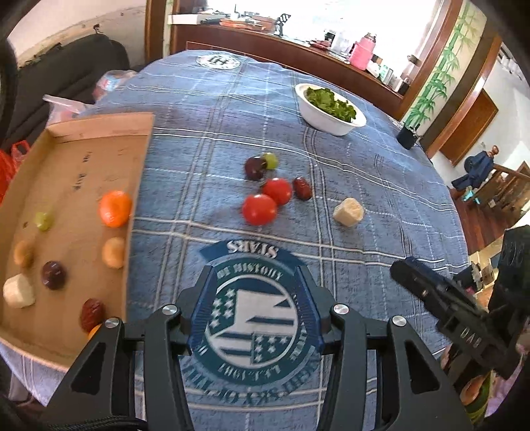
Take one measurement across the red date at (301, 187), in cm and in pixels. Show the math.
Real span ~ 3.1 cm
Edges: (299, 176), (305, 200)
Span in the image = sqrt((305 - 299)**2 + (200 - 176)**2) = 25 px
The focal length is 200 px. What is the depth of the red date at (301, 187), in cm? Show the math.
Distance = focal length * real span / span in the image = 200 * 3.1 / 25 = 24.8 cm
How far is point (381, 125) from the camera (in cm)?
47.4
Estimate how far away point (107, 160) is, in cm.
21.1
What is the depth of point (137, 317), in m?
0.14
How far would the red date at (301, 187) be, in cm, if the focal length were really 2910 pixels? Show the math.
Distance = focal length * real span / span in the image = 2910 * 3.1 / 25 = 360.8 cm
